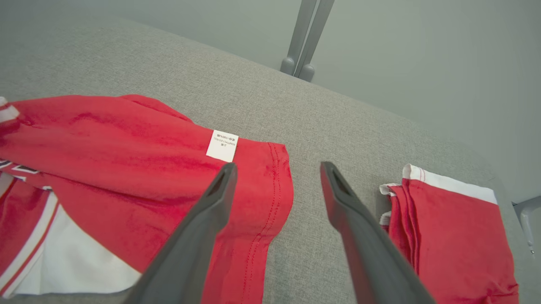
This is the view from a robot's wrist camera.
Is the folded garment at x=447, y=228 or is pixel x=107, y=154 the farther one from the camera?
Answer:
the folded garment at x=447, y=228
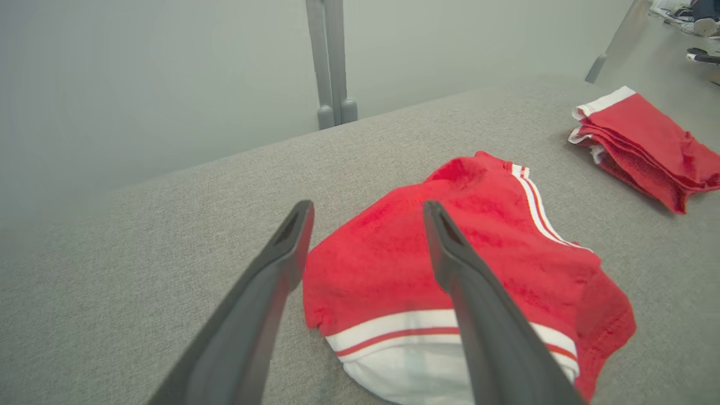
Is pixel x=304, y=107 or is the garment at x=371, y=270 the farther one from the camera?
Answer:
pixel x=304, y=107
